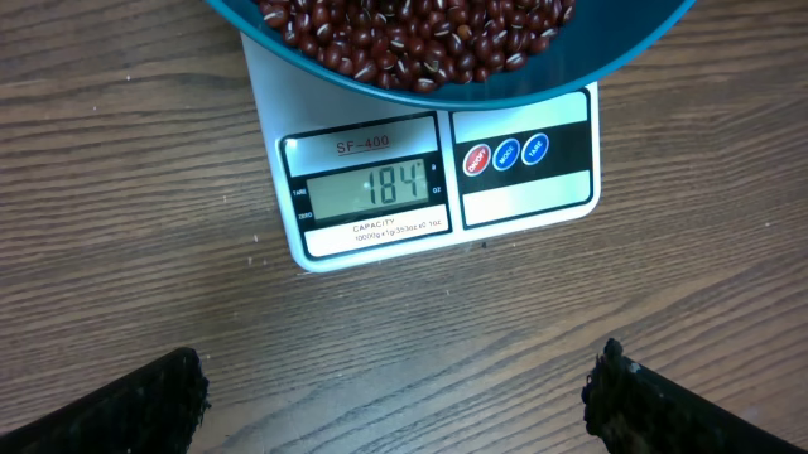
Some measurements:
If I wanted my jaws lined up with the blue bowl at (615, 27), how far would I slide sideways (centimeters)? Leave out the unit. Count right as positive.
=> 6.2
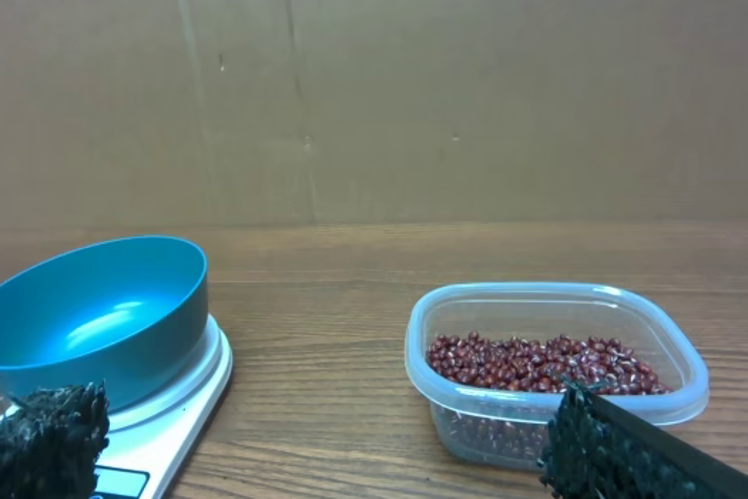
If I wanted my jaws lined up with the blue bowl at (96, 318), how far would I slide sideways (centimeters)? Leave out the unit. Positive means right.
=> -20.7
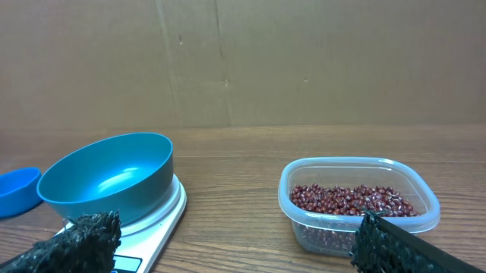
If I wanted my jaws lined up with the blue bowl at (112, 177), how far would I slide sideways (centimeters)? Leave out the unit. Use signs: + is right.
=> -21.0
